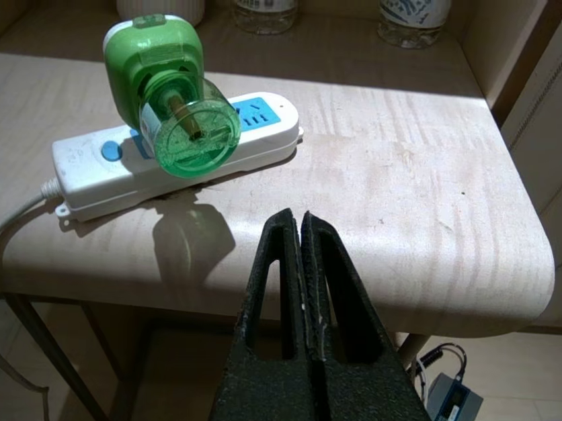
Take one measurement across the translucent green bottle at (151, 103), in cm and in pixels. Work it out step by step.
Physical span ≈ 5.0 cm
Endpoints: (123, 118), (203, 77)
Span in pixels = √((203 − 123)² + (118 − 77)²) = 90 px
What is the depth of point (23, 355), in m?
1.020
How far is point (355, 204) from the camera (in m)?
0.308
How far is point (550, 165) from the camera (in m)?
0.707
